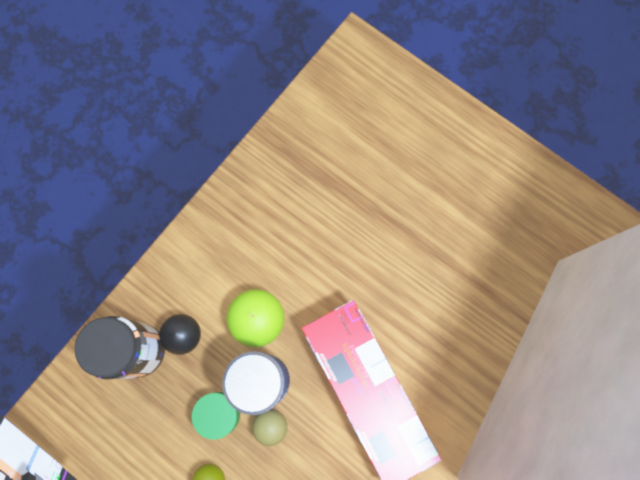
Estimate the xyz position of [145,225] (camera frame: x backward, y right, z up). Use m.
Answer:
(-1.497, -0.436, 0.036)

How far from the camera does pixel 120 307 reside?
2.543 feet

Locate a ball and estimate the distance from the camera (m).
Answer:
(180, 334), 0.718 m

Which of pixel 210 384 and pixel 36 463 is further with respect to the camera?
pixel 210 384

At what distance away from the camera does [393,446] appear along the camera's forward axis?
668mm

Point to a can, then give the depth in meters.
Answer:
(255, 382), 0.635 meters

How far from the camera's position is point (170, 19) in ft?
5.297

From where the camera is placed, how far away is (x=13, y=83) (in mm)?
1579

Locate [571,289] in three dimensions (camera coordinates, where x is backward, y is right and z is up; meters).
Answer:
(-0.676, 0.284, -0.056)

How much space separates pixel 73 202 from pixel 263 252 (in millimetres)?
913

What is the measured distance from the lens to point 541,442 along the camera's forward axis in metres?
0.540

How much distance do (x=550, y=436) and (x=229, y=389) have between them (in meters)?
0.318

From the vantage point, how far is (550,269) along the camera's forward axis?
2.563 ft

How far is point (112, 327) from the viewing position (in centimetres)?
64.2

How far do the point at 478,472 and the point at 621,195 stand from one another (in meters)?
1.088

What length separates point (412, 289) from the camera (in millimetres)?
777

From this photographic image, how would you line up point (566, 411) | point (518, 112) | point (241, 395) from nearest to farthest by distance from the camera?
point (566, 411)
point (241, 395)
point (518, 112)

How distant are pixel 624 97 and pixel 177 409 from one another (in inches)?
54.78

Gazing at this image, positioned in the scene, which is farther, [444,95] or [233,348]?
[444,95]
